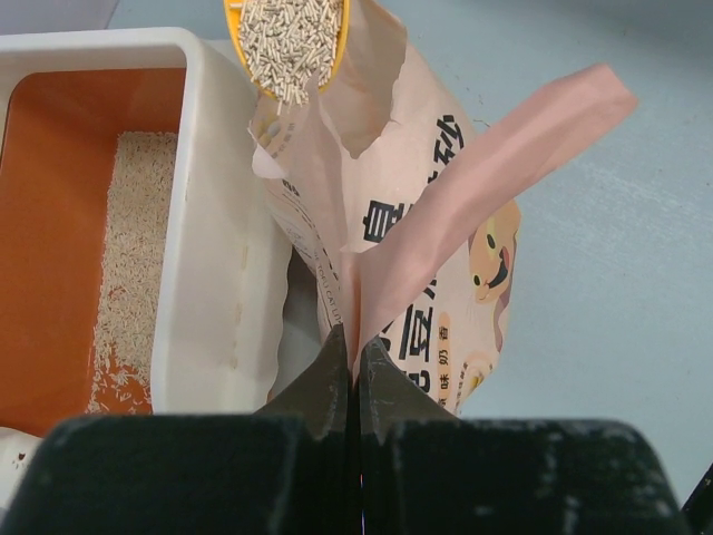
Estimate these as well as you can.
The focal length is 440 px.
Seen from the camera, of pixel <110, 27> and pixel <46, 233> the further one is pixel <110, 27>.
Behind pixel <491, 294>, at a greater camera distance, sits pixel <530, 303>, by 9 cm.
Pixel <354, 299> has a depth from the camera of 12 cm.
The distance from the camera to pixel <472, 215> is 12 cm.
Pixel <46, 233> lies at a distance from pixel <354, 299> of about 41 cm.
The distance between the lens and pixel <265, 245> is 30 cm.
